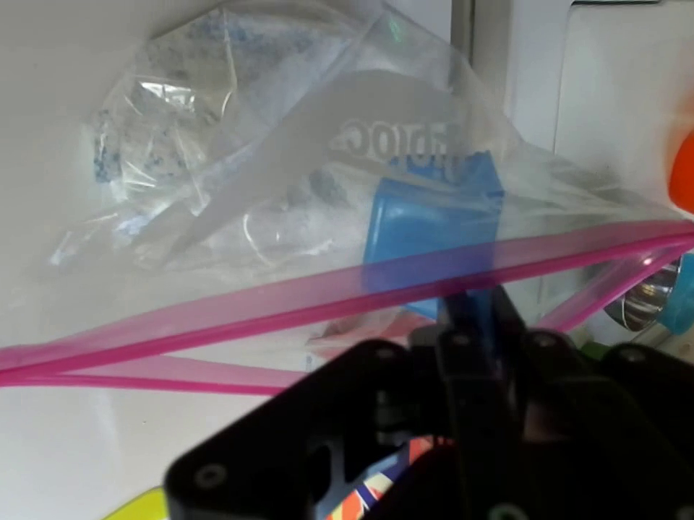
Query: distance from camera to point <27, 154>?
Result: 24.3 cm.
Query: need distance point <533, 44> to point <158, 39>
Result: 30.1 cm.
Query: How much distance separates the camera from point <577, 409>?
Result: 9.3 cm.
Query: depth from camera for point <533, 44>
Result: 42.5 cm.
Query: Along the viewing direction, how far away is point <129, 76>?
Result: 25.6 cm.
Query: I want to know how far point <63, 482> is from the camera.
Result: 29.5 cm.
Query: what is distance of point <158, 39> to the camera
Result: 25.9 cm.
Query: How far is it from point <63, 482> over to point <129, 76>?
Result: 21.8 cm.
